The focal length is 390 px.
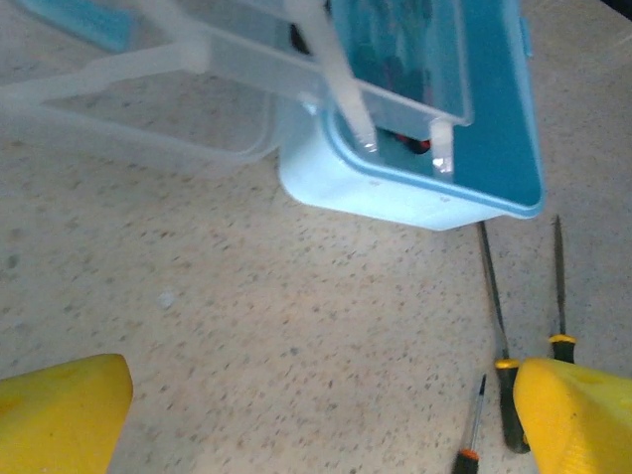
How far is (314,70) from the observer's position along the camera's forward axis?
134 mm

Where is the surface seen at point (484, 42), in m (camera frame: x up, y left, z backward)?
(0.144, -0.125, -0.283)

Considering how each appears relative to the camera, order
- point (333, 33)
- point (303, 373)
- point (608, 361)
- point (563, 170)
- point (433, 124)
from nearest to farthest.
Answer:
1. point (333, 33)
2. point (433, 124)
3. point (303, 373)
4. point (608, 361)
5. point (563, 170)

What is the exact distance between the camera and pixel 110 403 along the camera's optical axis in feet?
0.283

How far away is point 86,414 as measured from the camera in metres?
0.078

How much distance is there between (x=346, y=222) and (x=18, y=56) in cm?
18.8

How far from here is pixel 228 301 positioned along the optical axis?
0.200 metres

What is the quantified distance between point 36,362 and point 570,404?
18.5 centimetres

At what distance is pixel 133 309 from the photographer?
0.179 metres

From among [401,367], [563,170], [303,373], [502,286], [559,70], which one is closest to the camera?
[303,373]

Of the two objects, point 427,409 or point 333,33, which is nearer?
point 333,33

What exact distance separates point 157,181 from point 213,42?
0.097 meters

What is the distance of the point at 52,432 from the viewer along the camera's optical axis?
68 millimetres

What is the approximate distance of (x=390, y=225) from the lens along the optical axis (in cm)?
26.3

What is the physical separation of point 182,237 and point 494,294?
0.751 feet

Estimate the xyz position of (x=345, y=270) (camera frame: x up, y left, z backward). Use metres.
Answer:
(-0.021, -0.018, -0.238)

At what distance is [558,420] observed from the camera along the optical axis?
0.253ft

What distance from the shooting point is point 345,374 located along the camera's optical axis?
222mm

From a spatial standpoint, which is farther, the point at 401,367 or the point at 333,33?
the point at 401,367

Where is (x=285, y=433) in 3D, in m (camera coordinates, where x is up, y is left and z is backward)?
(-0.101, 0.016, -0.199)

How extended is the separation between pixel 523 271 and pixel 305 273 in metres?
0.201

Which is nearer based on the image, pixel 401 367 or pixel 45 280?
pixel 45 280

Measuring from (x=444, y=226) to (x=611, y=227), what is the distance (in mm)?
266
